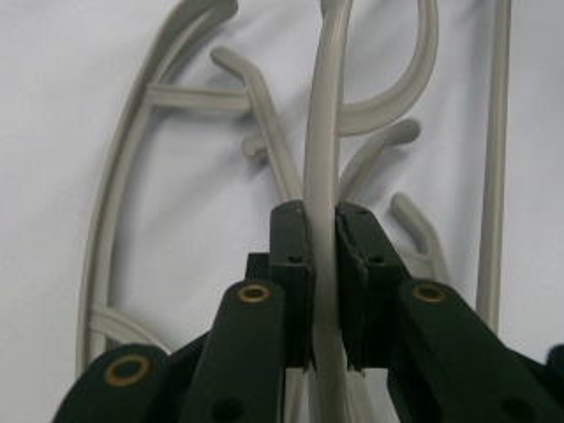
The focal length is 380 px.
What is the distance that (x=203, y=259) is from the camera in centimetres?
16.4

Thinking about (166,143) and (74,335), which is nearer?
(74,335)

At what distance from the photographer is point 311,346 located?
0.086m

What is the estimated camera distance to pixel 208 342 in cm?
6.0

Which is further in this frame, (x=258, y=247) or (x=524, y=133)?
(x=524, y=133)

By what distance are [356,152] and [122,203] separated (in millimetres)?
113

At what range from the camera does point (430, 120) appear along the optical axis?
20.4 centimetres

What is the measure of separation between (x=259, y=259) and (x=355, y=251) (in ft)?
0.076

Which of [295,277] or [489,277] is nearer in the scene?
[295,277]

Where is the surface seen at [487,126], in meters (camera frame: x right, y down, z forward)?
(0.111, -0.046, 0.206)

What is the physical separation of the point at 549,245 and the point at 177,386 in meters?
0.190

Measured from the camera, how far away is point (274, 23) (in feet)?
0.717

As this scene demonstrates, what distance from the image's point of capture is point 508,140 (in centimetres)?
20.4

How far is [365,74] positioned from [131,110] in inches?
4.92

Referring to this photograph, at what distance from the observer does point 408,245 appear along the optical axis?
17.5 centimetres

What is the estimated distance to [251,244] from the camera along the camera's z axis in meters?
0.169

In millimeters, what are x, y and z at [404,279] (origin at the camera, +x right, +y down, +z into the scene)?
(25, 14, 77)
